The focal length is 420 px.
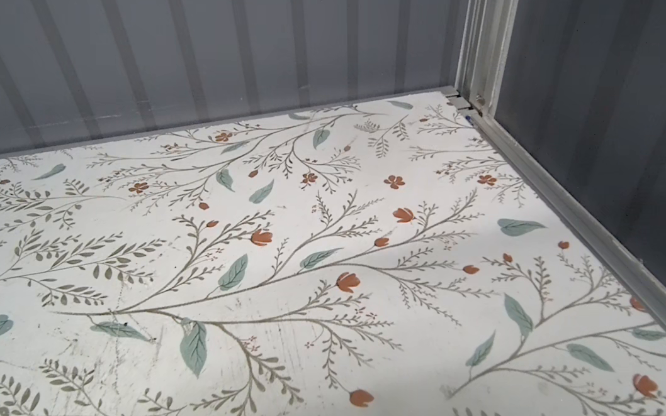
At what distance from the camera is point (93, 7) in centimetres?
39.2

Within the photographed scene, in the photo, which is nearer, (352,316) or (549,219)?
(352,316)

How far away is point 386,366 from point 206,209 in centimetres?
18.4

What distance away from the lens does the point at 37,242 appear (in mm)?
311

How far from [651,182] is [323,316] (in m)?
0.26

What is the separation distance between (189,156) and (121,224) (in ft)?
0.30

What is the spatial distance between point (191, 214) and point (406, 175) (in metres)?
0.17

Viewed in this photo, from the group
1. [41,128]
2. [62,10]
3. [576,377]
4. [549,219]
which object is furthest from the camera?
[41,128]

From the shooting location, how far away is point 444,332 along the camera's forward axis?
0.24m

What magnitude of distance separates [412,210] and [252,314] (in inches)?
5.49

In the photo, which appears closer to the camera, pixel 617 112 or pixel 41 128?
pixel 617 112

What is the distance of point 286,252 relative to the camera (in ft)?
0.96

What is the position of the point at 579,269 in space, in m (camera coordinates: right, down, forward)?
(0.158, 0.037, 0.268)

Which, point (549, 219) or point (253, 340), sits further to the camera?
point (549, 219)

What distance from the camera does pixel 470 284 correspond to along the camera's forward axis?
26.3cm

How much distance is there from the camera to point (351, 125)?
1.371 feet

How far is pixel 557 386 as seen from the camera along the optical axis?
0.691ft

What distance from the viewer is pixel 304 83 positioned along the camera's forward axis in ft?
1.55

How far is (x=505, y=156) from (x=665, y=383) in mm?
204

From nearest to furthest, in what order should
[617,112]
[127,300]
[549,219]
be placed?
[127,300]
[549,219]
[617,112]

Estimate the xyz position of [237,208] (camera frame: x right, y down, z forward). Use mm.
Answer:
(-75, 2, 329)

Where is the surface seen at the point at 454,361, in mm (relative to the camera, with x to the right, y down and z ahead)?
(65, 78, 224)

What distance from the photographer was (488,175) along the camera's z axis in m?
0.35
